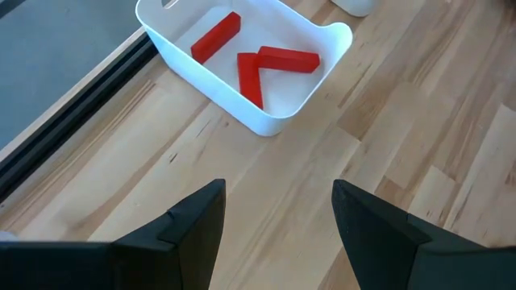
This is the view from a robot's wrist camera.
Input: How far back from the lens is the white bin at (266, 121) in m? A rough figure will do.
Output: About 0.26 m.
